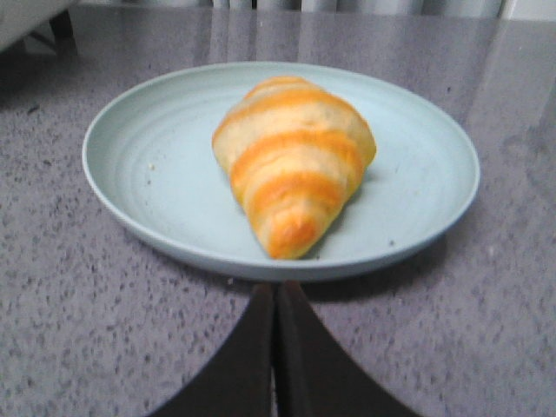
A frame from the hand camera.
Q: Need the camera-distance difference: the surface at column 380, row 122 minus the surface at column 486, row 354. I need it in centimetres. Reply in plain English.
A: The extra depth of the surface at column 380, row 122 over the surface at column 486, row 354 is 12.7 cm.
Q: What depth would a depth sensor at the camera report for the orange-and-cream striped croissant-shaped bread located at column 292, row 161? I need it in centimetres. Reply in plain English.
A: Measured from the camera, the orange-and-cream striped croissant-shaped bread located at column 292, row 161 is 18.8 cm away.
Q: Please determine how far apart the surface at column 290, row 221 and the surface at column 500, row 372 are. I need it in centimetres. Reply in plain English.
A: The distance separating the surface at column 290, row 221 and the surface at column 500, row 372 is roughly 9.3 cm.
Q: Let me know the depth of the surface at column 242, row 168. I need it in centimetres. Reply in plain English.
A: The z-distance from the camera to the surface at column 242, row 168 is 19.8 cm.
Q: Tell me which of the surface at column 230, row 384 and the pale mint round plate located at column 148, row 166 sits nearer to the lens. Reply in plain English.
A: Of the surface at column 230, row 384 and the pale mint round plate located at column 148, row 166, the shallower in depth is the surface at column 230, row 384.
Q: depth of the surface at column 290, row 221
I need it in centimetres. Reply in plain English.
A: The camera is separated from the surface at column 290, row 221 by 17.7 cm.
